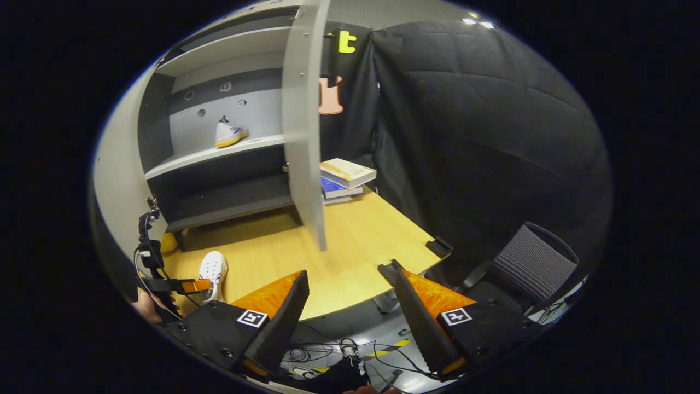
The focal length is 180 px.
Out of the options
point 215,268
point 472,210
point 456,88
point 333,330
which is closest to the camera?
point 215,268

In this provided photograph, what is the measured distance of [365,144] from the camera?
3.499 ft

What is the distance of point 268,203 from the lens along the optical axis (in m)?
0.46

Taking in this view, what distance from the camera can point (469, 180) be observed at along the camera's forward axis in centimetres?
65.8

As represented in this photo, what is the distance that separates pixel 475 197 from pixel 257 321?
86.4 cm

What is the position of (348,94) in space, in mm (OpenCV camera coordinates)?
(-11, -756, 904)

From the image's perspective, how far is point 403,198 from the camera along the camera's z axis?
1.04m

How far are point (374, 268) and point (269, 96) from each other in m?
0.78

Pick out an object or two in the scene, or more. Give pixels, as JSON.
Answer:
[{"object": "cabinet", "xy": [218, 158]}]

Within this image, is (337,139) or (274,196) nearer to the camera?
(274,196)

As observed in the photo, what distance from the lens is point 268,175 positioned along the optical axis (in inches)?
24.68

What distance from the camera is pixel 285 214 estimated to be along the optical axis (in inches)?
23.71

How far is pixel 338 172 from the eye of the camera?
2.394 feet

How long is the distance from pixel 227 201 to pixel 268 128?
1.206 feet

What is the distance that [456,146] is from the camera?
0.66 m

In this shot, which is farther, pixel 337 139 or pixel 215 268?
pixel 337 139

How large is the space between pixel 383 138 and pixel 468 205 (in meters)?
0.69

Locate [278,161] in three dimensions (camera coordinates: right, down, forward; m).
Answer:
(-0.293, -0.184, 0.650)
